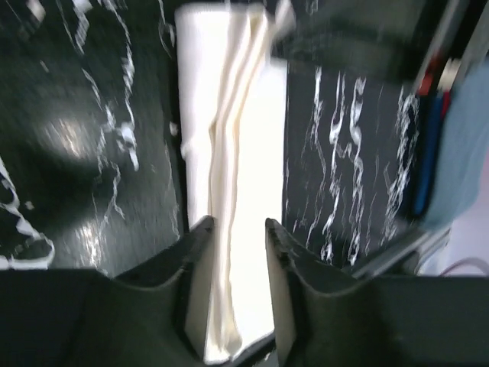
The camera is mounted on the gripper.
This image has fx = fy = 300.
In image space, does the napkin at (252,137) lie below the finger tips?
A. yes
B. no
B.
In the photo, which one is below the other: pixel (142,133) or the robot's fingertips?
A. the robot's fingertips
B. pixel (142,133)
A.
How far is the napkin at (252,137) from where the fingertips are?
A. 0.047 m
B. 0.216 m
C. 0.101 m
C.
